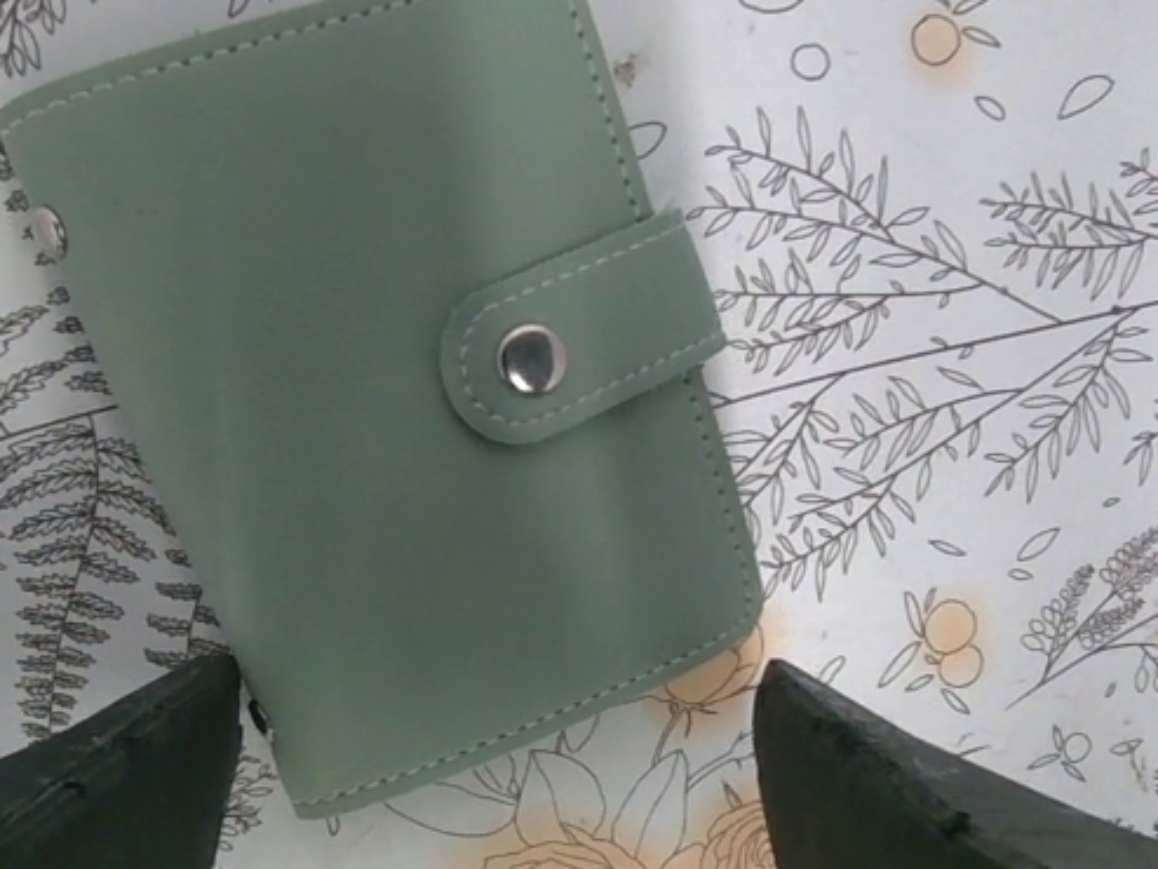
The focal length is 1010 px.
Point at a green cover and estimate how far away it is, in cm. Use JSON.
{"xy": [334, 179], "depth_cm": 13.1}
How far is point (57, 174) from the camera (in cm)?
12.7
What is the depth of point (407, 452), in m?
0.138
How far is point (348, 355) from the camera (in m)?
0.135
